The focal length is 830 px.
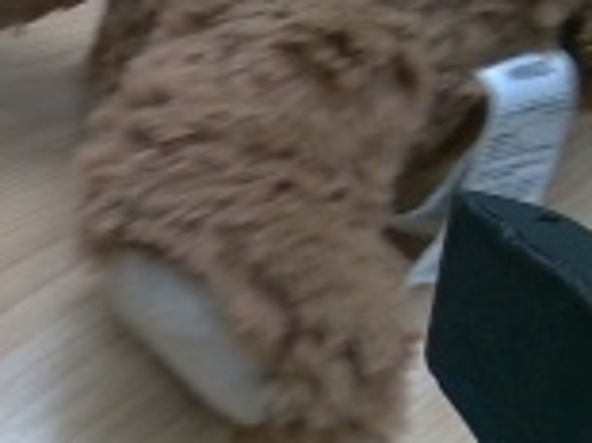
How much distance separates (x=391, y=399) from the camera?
0.596 feet

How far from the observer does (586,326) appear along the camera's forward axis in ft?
0.285

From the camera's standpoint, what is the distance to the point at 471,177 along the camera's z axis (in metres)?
0.235

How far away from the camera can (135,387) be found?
0.698ft

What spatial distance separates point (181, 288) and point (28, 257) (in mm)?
76

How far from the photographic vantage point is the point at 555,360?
9.1cm

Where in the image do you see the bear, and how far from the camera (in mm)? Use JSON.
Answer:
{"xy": [273, 120], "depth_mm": 189}

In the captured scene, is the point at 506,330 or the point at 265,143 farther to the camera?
the point at 265,143

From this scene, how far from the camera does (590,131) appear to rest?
32.8cm

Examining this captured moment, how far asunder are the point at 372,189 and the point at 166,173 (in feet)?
0.161

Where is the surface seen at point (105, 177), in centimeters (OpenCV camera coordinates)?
(-4.2, -1.0, 18.1)

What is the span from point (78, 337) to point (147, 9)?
0.302 feet

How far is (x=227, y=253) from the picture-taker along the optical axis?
17.4 centimetres

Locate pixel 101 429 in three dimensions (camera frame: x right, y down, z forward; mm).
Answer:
(-49, 53, 203)

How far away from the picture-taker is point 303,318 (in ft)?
0.565

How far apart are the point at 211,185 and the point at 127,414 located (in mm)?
68

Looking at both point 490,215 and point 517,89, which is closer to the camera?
point 490,215

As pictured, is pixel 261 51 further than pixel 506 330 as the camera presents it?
Yes
